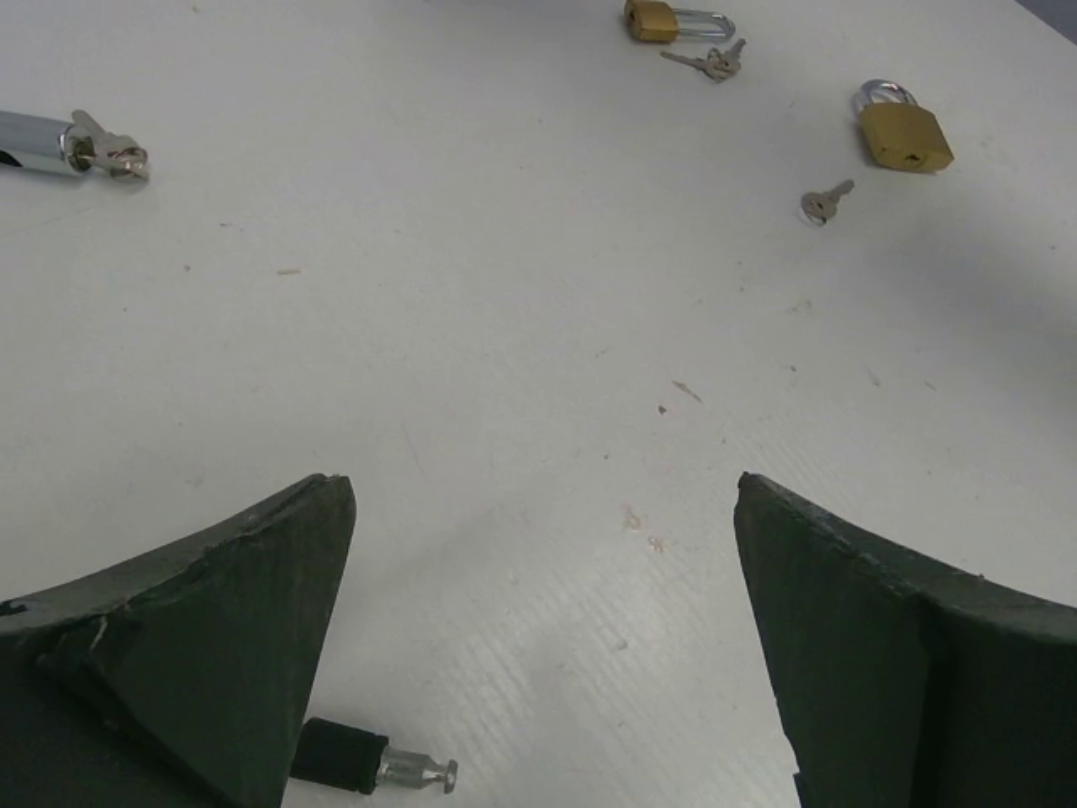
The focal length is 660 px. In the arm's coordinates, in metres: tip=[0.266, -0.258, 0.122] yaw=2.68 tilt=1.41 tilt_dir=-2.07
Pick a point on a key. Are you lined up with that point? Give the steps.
Key: at (820, 206)
Going straight down, the gripper lands at: (487, 601)
Error right in the picture: about 0.174 m
Error up in the picture: about 0.224 m
Picture right, in the arm's axes = (cos(yaw), sin(yaw)) = (cos(2.68), sin(2.68)) = (-0.895, 0.445)
Picture up, in the arm's axes = (-sin(yaw), cos(yaw)) = (-0.445, -0.895)
Move = error right * picture right + error up * picture up = 0.174 * (-0.895, 0.445) + 0.224 * (-0.445, -0.895) = (-0.255, -0.123) m
Goal = tip + move = (0.266, -0.258) + (-0.255, -0.123) = (0.011, -0.381) m
Length of the move = sqrt((-0.255)^2 + (-0.123)^2) = 0.283 m
Lined up (within 0.02 m)? 0.283 >= 0.02, so no
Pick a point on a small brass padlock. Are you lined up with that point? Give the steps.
Small brass padlock: at (902, 133)
Going straight down, the gripper lands at: (487, 601)
Error right in the picture: about 0.229 m
Error up in the picture: about 0.278 m
Picture right, in the arm's axes = (cos(yaw), sin(yaw)) = (cos(2.68), sin(2.68)) = (-0.895, 0.445)
Picture up, in the arm's axes = (-sin(yaw), cos(yaw)) = (-0.445, -0.895)
Move = error right * picture right + error up * picture up = 0.229 * (-0.895, 0.445) + 0.278 * (-0.445, -0.895) = (-0.329, -0.147) m
Goal = tip + move = (0.266, -0.258) + (-0.329, -0.147) = (-0.063, -0.405) m
Length of the move = sqrt((-0.329)^2 + (-0.147)^2) = 0.360 m
Lined up (within 0.02 m)? 0.360 >= 0.02, so no
